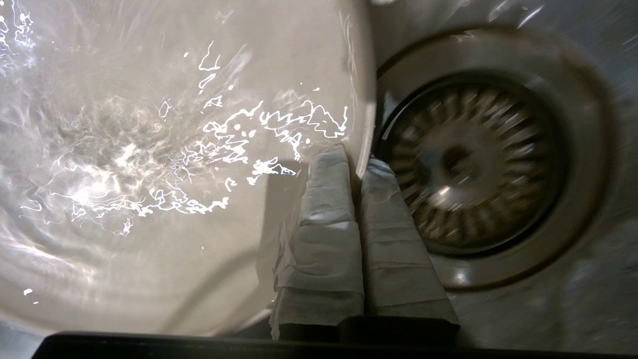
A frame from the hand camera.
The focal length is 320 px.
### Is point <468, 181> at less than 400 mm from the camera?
Yes.

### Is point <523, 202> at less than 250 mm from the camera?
Yes.

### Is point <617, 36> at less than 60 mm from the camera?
No.

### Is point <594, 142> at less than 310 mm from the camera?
Yes.

